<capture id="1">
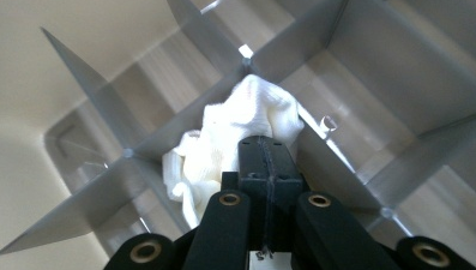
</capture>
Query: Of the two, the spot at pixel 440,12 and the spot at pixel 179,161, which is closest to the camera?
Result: The spot at pixel 179,161.
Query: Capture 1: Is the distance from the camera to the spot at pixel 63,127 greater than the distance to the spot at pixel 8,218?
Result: Yep.
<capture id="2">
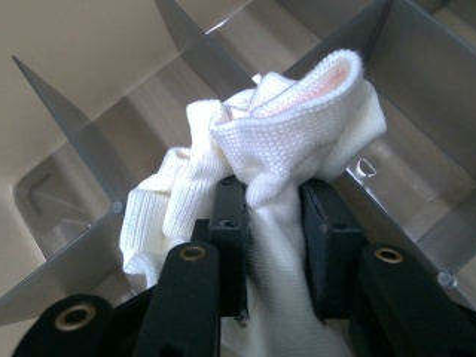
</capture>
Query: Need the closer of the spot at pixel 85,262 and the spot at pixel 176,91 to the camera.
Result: The spot at pixel 85,262.
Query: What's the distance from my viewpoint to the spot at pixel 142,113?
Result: Roughly 0.16 m.
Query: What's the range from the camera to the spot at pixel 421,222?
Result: Roughly 0.14 m.
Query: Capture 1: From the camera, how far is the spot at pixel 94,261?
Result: Roughly 0.13 m.
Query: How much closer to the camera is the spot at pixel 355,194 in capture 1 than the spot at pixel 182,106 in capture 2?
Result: 0.06 m.
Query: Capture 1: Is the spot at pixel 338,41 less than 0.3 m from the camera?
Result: Yep.
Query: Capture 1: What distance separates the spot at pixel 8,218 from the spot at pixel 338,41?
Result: Roughly 0.18 m.
